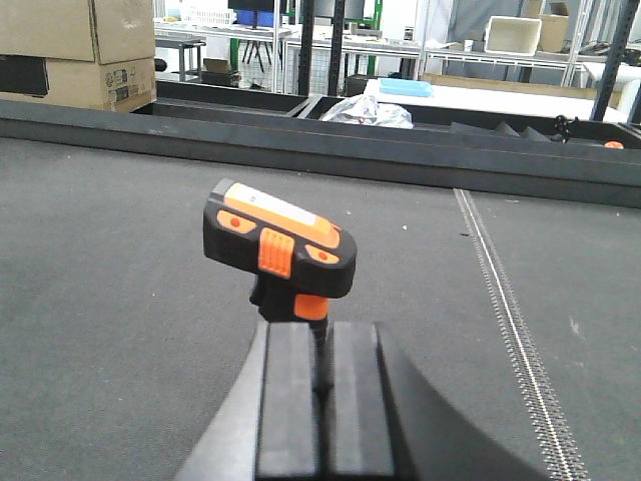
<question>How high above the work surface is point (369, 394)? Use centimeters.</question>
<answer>23.9 cm</answer>
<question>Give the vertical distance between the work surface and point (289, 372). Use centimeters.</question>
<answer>23.9 cm</answer>
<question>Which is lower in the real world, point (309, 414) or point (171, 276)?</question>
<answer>point (171, 276)</answer>
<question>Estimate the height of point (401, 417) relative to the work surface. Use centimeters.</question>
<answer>24.4 cm</answer>
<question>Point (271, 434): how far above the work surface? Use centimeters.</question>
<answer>24.0 cm</answer>
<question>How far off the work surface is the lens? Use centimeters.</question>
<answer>30.7 cm</answer>
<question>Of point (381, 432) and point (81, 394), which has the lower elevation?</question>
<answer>point (81, 394)</answer>
